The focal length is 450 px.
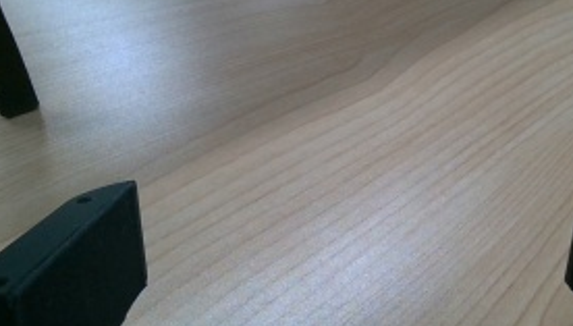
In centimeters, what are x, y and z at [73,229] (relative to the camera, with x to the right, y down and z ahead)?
(-3.4, 1.1, 7.4)

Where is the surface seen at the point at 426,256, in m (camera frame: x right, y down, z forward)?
(0.048, 0.032, 0.151)

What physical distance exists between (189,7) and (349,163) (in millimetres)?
125

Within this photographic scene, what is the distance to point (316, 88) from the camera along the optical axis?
204 mm

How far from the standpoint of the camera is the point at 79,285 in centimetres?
7.2

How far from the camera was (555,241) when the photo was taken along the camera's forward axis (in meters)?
0.16

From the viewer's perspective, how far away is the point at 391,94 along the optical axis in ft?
0.68

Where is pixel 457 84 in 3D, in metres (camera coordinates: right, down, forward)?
(0.083, -0.038, 0.214)

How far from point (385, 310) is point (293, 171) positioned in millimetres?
61

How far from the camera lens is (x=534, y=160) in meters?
0.18

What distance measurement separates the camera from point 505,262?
152mm

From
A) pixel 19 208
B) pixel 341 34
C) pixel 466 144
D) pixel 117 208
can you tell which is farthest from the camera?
pixel 341 34

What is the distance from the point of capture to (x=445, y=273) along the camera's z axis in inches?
5.83

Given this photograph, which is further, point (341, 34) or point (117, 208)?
point (341, 34)

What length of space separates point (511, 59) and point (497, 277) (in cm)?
13.4

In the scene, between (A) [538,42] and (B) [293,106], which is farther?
(A) [538,42]

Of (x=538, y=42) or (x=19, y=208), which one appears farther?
(x=538, y=42)

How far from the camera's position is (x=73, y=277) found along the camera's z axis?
7.1cm

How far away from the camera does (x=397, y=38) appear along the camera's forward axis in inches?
9.26

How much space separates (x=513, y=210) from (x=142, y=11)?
0.641ft

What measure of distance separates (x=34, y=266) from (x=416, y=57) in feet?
0.67

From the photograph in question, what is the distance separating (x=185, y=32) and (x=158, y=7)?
2.5cm

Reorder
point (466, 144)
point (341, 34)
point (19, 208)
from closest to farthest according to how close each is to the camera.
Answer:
1. point (19, 208)
2. point (466, 144)
3. point (341, 34)
